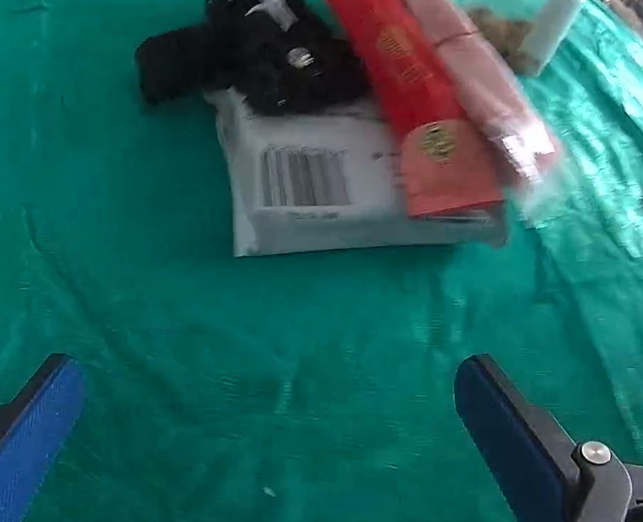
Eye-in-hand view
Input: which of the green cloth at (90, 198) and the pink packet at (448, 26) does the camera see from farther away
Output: The pink packet is farther.
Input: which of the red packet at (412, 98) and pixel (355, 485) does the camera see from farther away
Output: The red packet at (412, 98) is farther.
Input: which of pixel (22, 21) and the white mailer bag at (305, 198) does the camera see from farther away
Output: Pixel (22, 21) is farther.
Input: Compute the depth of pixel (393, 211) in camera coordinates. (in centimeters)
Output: It's 15.6cm away.
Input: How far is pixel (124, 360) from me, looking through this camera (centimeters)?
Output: Roughly 12.2cm.
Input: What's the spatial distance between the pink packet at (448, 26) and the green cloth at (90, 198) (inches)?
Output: Roughly 6.9in in a straight line.
